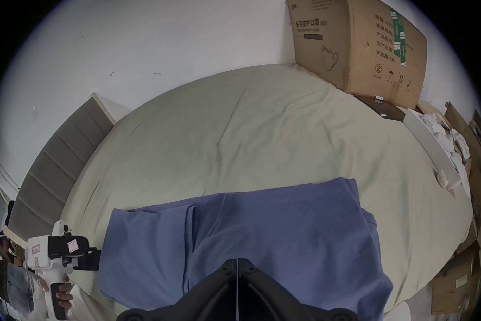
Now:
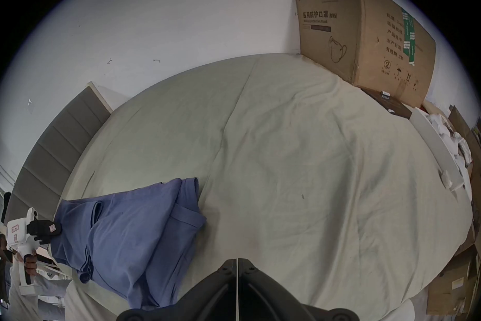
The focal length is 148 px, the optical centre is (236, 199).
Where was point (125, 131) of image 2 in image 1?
[126, 144]
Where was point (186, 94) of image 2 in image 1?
[184, 108]
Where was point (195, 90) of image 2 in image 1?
[192, 104]
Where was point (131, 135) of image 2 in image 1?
[132, 148]
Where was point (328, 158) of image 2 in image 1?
[317, 168]
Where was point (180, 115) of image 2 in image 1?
[178, 130]
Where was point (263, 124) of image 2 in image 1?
[255, 138]
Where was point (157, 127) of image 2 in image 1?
[157, 141]
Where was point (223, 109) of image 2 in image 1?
[219, 124]
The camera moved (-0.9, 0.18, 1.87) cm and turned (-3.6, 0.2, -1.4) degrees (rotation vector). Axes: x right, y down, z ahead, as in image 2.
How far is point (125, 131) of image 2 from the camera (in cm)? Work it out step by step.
Same point in image 1: (126, 144)
Lens distortion: too large to triangulate
Estimated depth ≈ 40.5 cm
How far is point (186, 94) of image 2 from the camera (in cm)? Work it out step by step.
Same point in image 1: (184, 108)
Lens distortion: too large to triangulate
Estimated depth ≈ 40.8 cm
